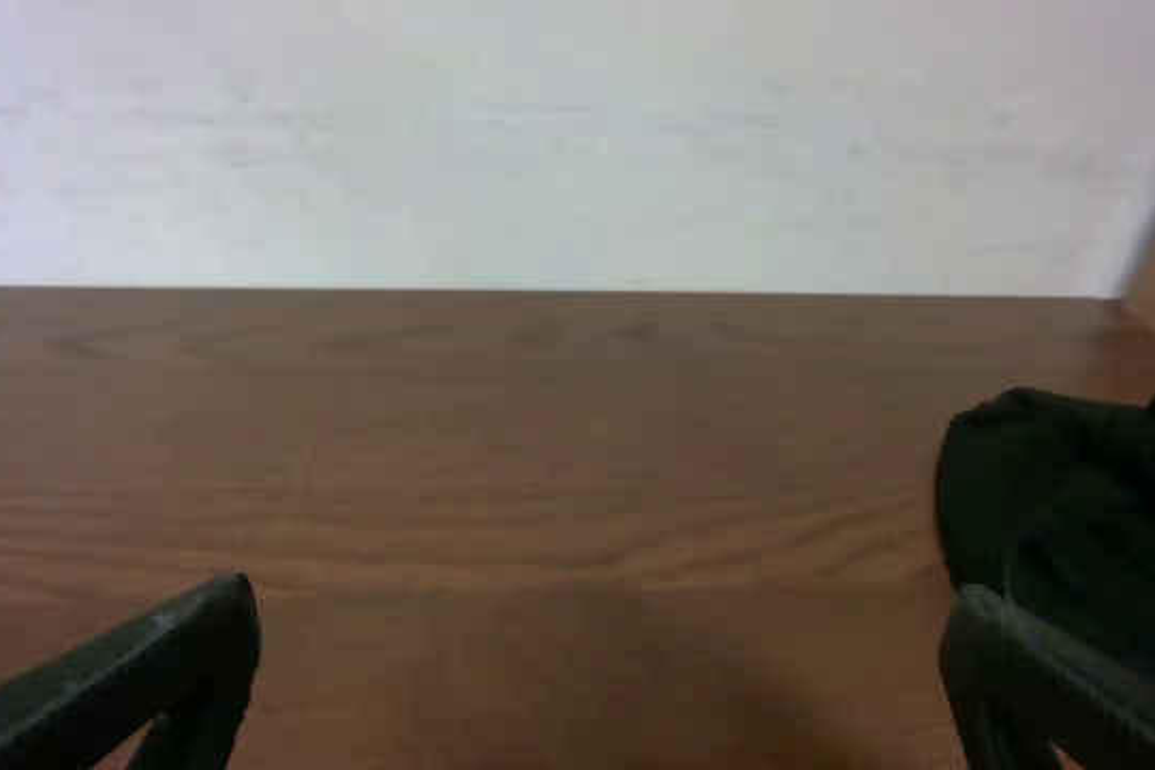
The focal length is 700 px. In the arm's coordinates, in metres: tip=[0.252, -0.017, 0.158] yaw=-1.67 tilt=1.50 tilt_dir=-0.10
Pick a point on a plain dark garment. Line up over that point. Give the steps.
Plain dark garment: pixel (1132, 514)
Going straight down, the gripper lands: below the image
Gap right in the image ≈ 0.251 m
Gap up in the image ≈ 0.192 m
Image right, in the arm's axes = (cos(yaw), sin(yaw)) = (cos(-1.67), sin(-1.67)) = (-0.099, -0.995)
Image up, in the arm's axes = (-sin(yaw), cos(yaw)) = (0.995, -0.099)
Move = gap right * image right + gap up * image up = 0.251 * (-0.099, -0.995) + 0.192 * (0.995, -0.099) = (0.166, -0.269) m
New position = tip + move = (0.252, -0.017) + (0.166, -0.269) = (0.418, -0.286) m
Distance to move = sqrt(0.166^2 + (-0.269)^2) = 0.316 m
Lined up already (within 0.02 m)? 0.316 >= 0.02, so no
